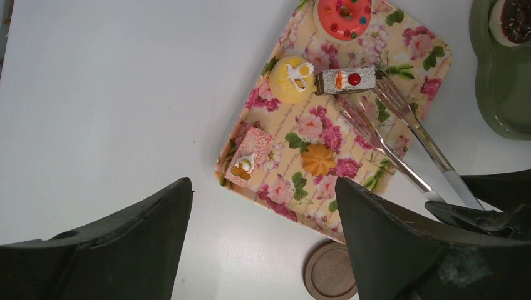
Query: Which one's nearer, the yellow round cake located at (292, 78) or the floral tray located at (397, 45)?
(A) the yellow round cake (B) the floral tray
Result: A
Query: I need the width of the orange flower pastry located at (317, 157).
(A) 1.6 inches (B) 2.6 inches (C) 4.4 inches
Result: A
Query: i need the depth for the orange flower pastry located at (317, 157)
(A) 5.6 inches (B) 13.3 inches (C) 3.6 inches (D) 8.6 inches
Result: B
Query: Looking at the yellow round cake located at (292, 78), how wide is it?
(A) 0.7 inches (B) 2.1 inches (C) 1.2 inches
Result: B
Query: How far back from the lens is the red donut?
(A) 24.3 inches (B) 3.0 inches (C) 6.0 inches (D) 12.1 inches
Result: D
